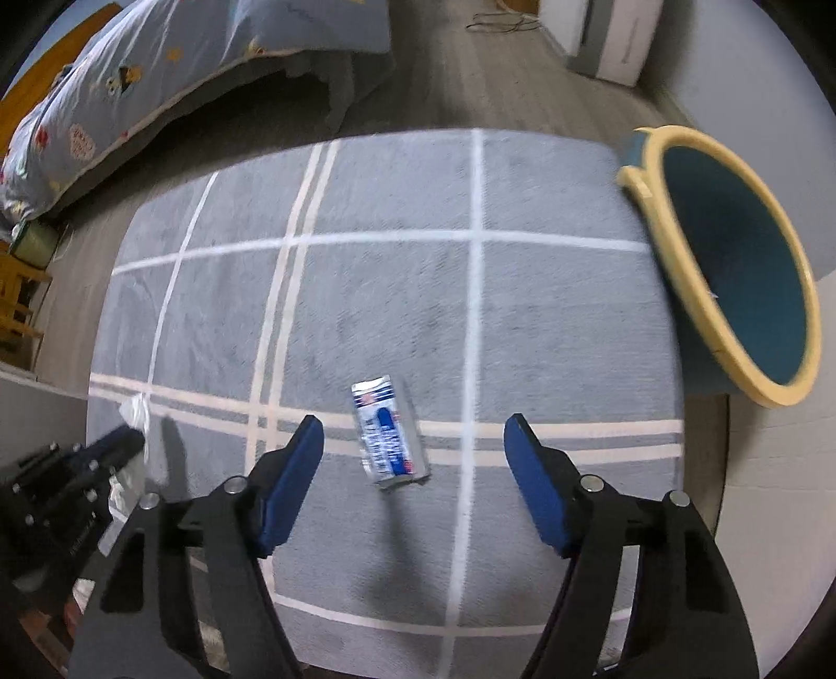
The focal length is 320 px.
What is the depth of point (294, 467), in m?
0.083
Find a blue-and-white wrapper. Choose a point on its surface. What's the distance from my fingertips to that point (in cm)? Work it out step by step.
Where the fingertips would meet: at (416, 430), depth ≈ 12.9 cm
Blue-and-white wrapper: at (390, 433), depth ≈ 15.9 cm
Ahead = object depth − fingertip depth = 15.9 − 12.9 = 3.0 cm
Right of the fingertips ≈ -1.3 cm
Down from the fingertips ≈ 1.0 cm
Total distance = √(ahead² + right² + down²) = √(3.0² + (-1.3)² + 1.0²) = 3.4 cm
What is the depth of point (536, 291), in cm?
17.8
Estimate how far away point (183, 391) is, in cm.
19.0
